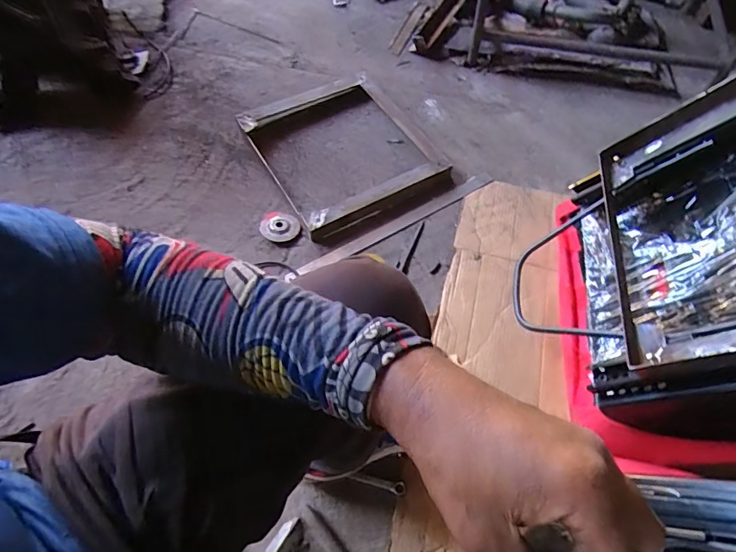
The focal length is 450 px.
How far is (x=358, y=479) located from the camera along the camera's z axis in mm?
733

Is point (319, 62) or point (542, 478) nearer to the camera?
point (542, 478)

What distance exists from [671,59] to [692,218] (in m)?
0.77

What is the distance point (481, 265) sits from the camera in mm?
938

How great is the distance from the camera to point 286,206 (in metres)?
1.04

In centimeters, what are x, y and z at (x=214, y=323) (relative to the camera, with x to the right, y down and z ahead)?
(-8.6, 2.6, 25.9)

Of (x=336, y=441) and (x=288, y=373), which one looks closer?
(x=288, y=373)

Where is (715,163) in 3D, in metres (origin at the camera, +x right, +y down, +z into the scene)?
(0.554, -0.179, 0.701)

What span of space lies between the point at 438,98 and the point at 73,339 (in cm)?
112.7

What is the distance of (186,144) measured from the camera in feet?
3.79

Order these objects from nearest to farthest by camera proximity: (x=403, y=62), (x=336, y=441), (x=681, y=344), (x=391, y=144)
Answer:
1. (x=336, y=441)
2. (x=681, y=344)
3. (x=391, y=144)
4. (x=403, y=62)

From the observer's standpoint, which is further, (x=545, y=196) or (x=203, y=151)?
(x=203, y=151)

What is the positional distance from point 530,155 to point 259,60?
0.83 m

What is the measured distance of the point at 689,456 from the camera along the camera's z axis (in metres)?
0.65

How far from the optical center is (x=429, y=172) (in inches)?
40.47

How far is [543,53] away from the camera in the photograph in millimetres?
1270

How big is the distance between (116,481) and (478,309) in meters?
0.69

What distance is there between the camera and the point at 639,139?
737 millimetres

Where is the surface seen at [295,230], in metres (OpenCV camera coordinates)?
(-0.158, -0.099, 1.001)

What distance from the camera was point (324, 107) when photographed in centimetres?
119.9

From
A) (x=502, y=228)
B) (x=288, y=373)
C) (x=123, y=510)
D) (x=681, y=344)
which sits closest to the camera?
(x=288, y=373)

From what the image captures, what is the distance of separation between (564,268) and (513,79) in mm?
656

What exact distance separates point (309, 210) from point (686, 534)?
0.82 metres
